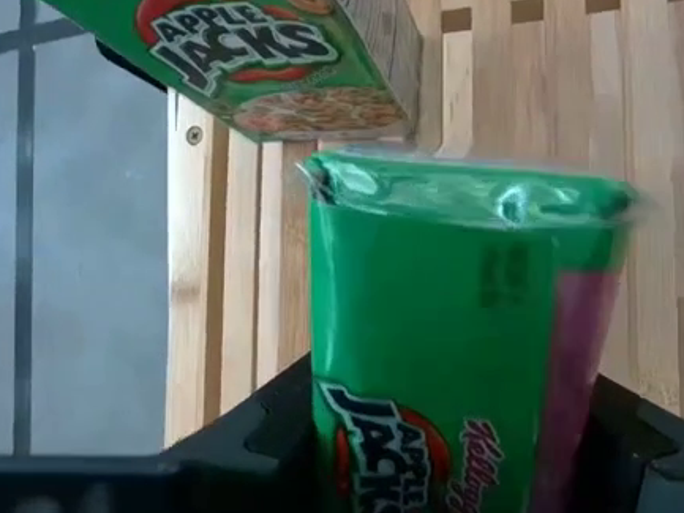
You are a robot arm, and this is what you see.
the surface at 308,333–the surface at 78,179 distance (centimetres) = 169.3
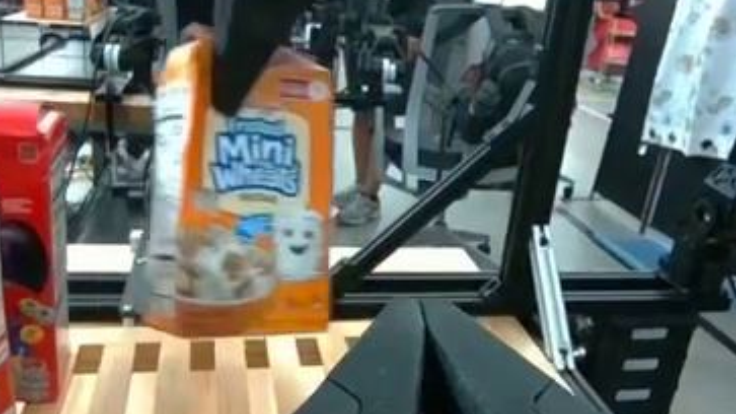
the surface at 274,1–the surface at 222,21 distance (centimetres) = 2.6
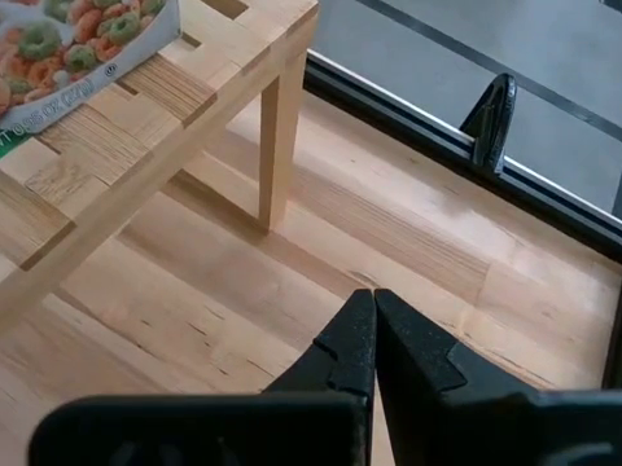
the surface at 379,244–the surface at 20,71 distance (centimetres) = 23.8
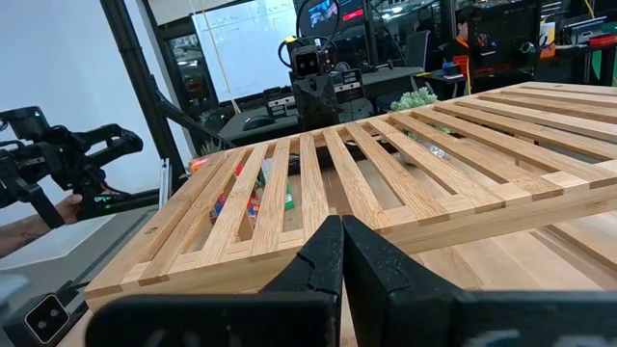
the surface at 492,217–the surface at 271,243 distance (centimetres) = 11.6
